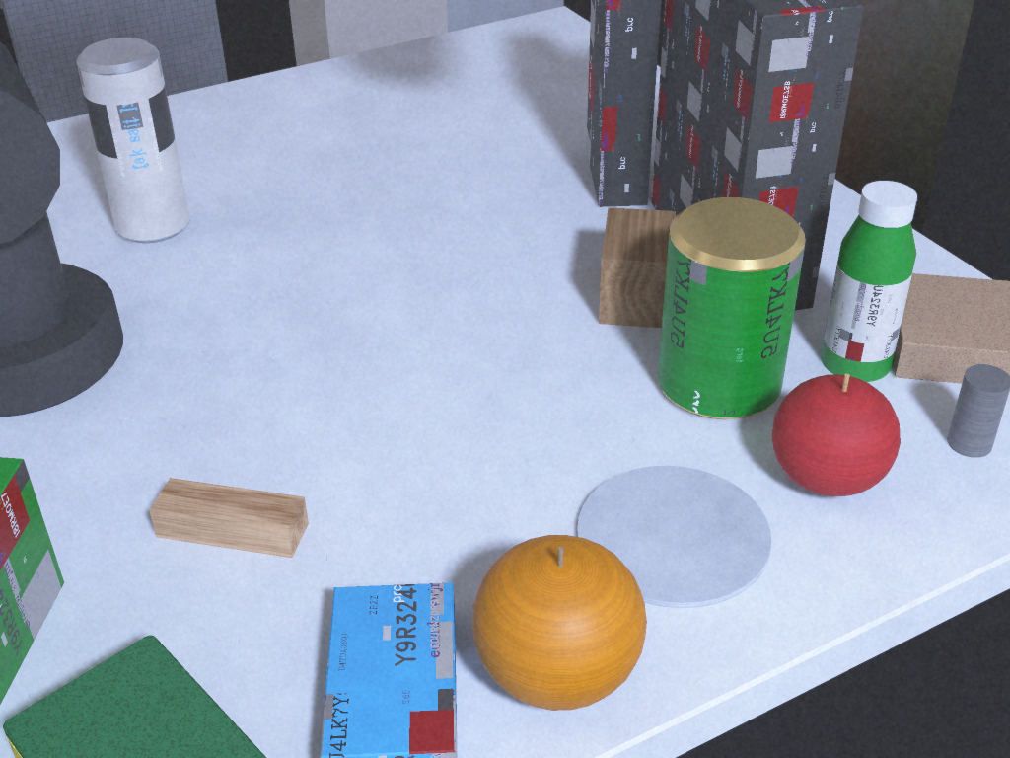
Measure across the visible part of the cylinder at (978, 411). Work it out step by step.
Physical size ≈ 5.3 cm
Edge pixels: (966, 456), (991, 365)
Size in pixels = √((991 − 966)² + (456 − 365)²) = 94 px
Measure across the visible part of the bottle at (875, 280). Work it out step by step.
Physical size ≈ 4.2 cm
Edge pixels: (835, 272), (909, 287)
Size in pixels = √((909 − 835)² + (287 − 272)²) = 76 px
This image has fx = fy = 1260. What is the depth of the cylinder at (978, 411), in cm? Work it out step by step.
Depth = focal length × physical size ÷ size in pixels = 1260 × 5.3 ÷ 94 = 71.0 cm
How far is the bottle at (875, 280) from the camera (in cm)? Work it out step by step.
Depth = focal length × physical size ÷ size in pixels = 1260 × 4.2 ÷ 76 = 69.6 cm
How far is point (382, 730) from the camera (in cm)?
53.7
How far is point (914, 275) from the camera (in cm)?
80.1
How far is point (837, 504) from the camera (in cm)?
67.4
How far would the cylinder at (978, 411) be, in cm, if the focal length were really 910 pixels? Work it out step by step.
Depth = focal length × physical size ÷ size in pixels = 910 × 5.3 ÷ 94 = 51.3 cm
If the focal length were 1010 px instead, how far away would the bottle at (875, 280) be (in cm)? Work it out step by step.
Depth = focal length × physical size ÷ size in pixels = 1010 × 4.2 ÷ 76 = 55.8 cm
